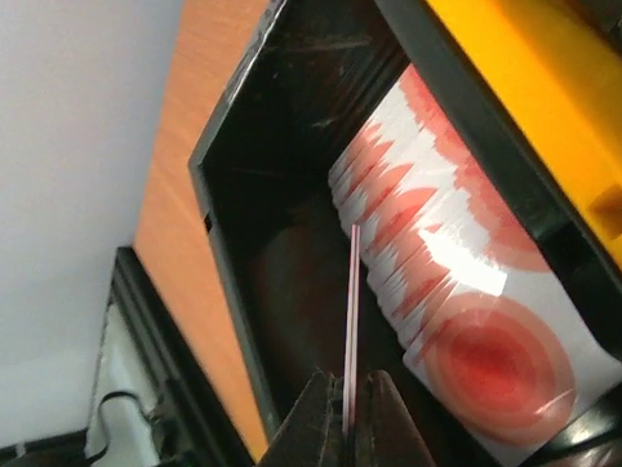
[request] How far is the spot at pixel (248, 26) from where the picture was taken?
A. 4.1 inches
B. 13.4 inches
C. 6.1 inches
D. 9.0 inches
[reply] B
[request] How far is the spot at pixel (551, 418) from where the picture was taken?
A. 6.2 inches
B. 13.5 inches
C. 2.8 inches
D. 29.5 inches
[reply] A
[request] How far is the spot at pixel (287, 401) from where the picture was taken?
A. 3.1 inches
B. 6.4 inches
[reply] B
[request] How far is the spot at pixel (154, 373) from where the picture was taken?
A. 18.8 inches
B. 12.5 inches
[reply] A
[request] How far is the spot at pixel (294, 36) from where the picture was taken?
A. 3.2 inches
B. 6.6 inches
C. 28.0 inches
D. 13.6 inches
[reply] B
